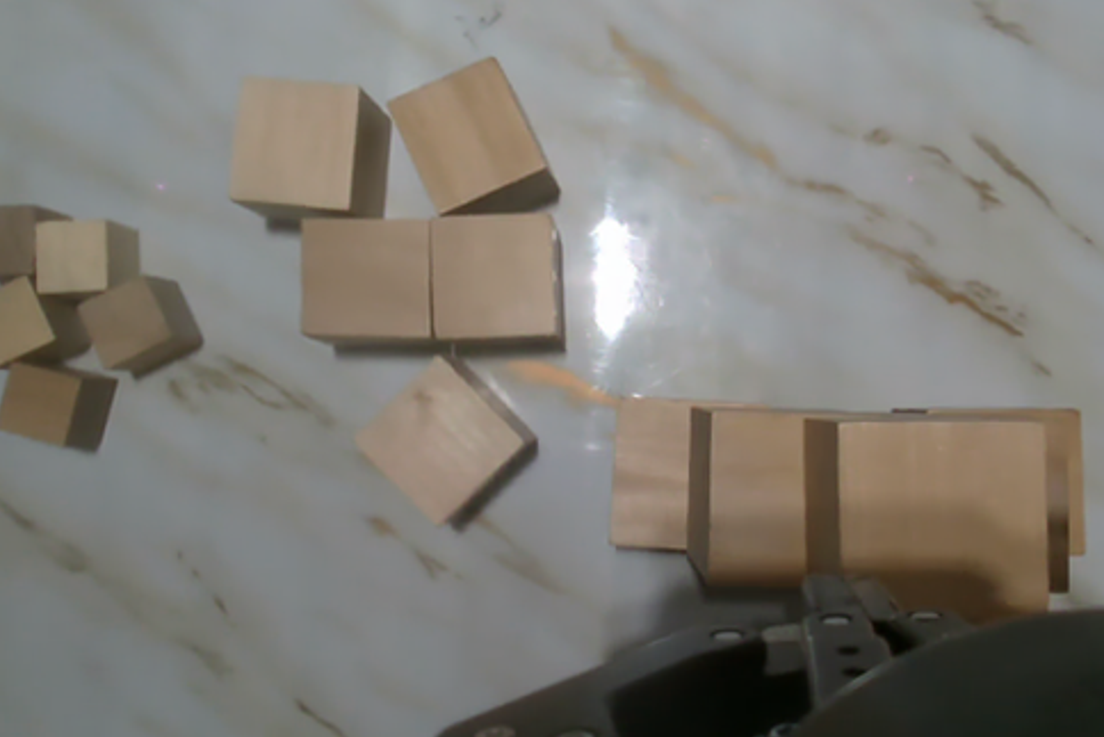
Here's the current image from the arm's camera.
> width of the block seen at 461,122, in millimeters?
Approximately 48 millimeters
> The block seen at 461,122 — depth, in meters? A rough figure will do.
Approximately 0.41 meters
